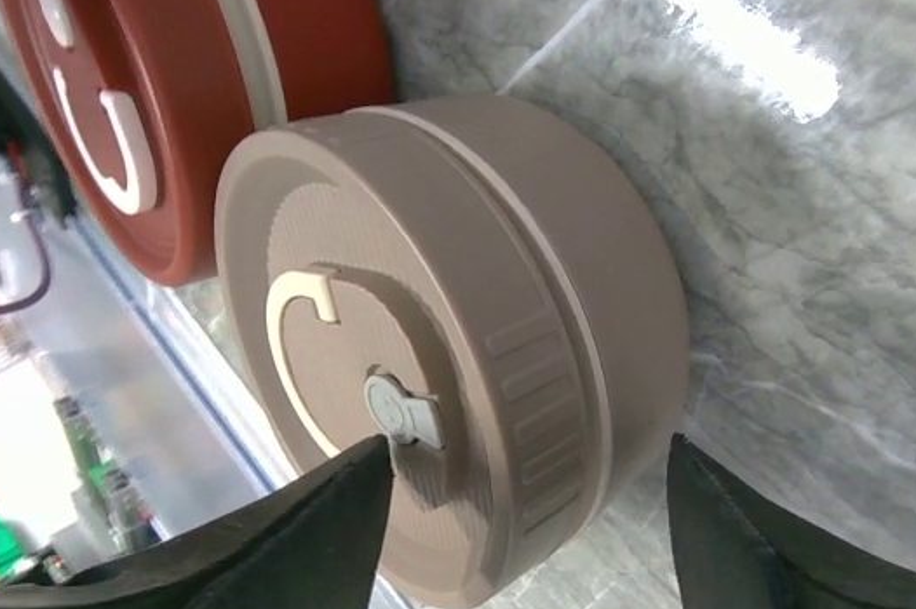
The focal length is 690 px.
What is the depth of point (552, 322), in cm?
12.9
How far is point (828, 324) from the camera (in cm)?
14.0
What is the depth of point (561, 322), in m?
0.130
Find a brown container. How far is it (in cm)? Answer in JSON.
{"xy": [159, 60], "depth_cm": 14.8}
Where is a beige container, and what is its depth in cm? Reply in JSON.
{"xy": [453, 282], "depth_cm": 12.1}
